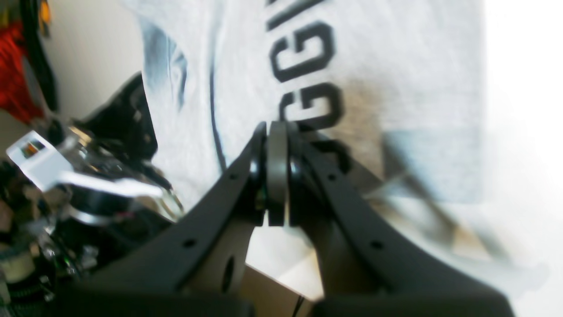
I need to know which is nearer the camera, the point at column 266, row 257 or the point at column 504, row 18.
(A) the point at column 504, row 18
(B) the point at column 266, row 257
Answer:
(A) the point at column 504, row 18
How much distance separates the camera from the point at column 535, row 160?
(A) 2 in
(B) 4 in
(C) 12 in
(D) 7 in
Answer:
(B) 4 in
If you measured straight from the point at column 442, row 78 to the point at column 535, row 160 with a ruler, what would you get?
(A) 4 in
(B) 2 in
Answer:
(B) 2 in
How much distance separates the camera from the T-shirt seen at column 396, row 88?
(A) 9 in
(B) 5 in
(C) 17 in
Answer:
(B) 5 in
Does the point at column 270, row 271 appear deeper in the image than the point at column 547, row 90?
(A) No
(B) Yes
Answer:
(B) Yes
